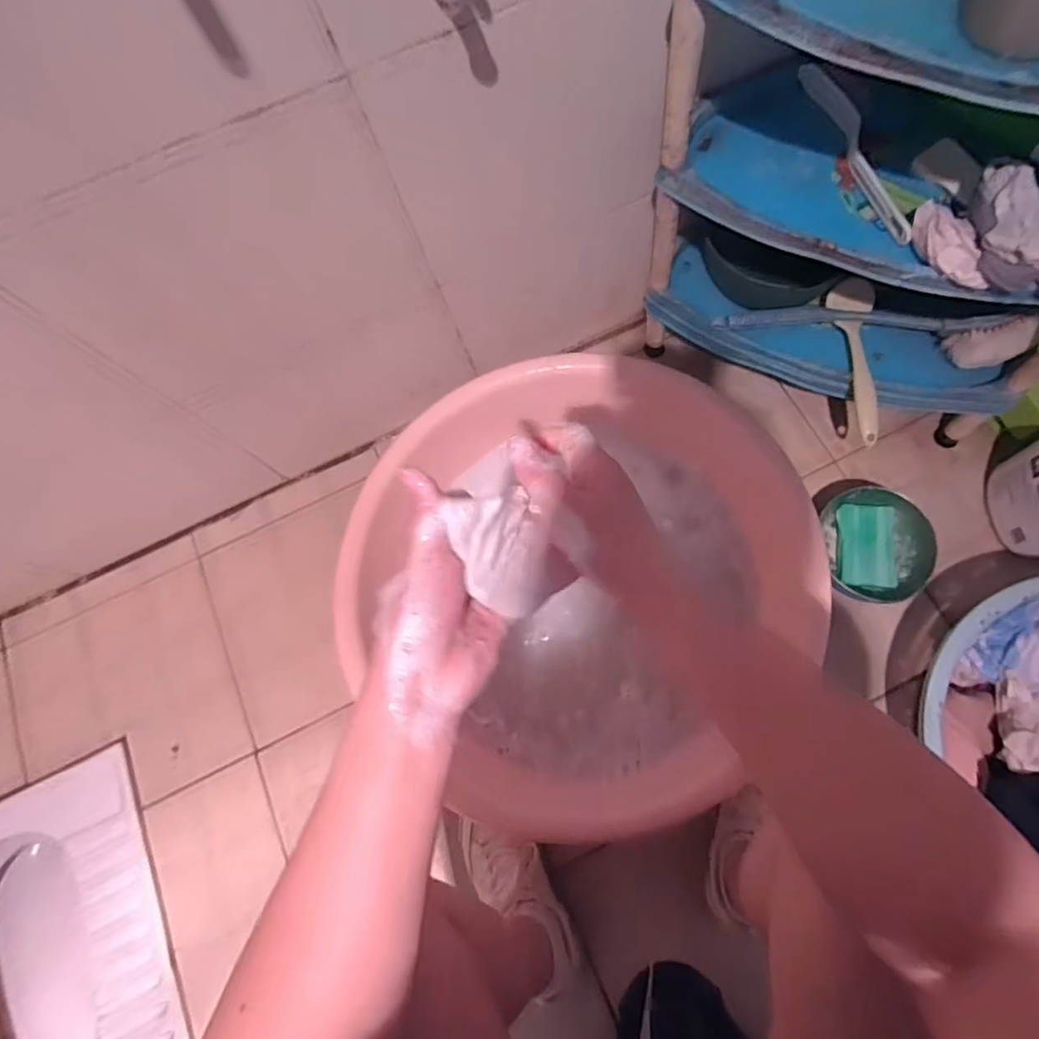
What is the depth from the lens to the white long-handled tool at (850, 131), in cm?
59.8
